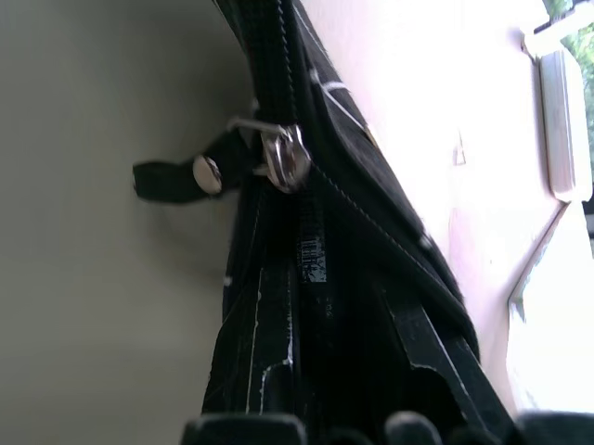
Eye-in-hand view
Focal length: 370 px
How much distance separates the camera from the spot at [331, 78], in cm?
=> Approx. 8.2 cm.
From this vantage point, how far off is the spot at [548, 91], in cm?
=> Approx. 42.9 cm.
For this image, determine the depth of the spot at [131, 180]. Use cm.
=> Approx. 11.3 cm.
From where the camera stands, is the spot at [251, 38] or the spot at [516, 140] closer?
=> The spot at [251, 38].
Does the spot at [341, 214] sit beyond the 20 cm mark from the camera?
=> No.
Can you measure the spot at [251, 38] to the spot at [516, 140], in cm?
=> Approx. 41.4 cm.
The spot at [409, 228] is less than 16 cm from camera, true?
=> Yes.
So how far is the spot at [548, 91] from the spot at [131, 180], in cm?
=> Approx. 49.5 cm.
